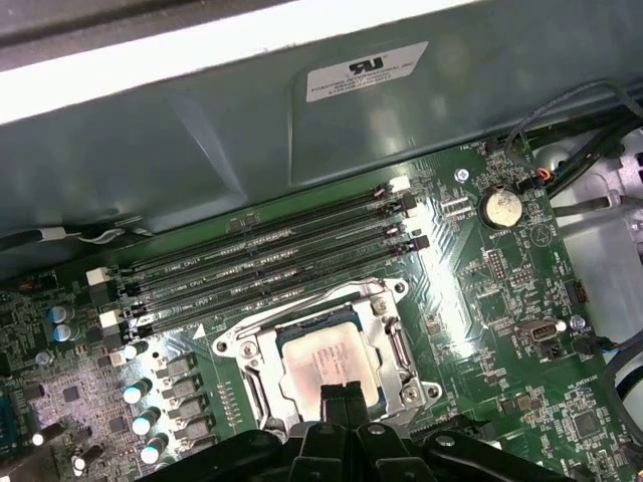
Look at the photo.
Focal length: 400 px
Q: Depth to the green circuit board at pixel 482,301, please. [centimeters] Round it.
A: 21 centimeters
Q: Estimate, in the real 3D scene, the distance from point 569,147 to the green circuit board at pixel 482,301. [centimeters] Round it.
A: 11 centimeters
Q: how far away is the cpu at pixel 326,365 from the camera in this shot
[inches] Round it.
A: 8 inches
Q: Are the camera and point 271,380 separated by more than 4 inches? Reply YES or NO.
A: YES
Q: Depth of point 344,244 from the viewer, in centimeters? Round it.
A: 20 centimeters
